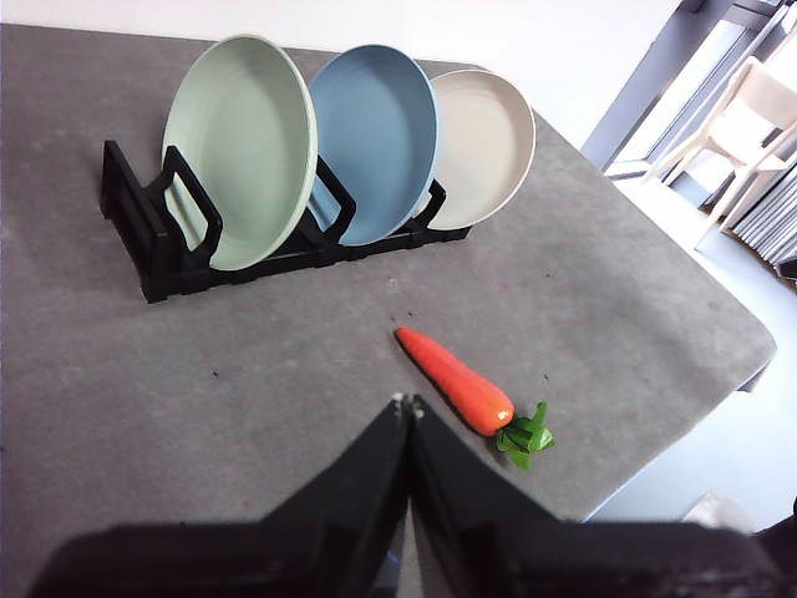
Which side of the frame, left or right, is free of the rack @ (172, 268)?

Right.

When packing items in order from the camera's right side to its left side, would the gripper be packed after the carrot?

Yes.

